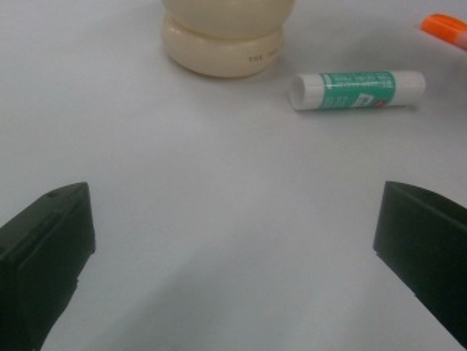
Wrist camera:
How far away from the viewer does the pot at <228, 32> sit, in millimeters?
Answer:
Its depth is about 220 mm.
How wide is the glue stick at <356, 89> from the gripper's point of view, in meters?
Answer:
Maybe 0.025 m.
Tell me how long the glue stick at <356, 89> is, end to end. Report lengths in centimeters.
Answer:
9.8 cm or so.
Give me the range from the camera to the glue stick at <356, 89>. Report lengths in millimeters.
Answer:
It's 221 mm away.
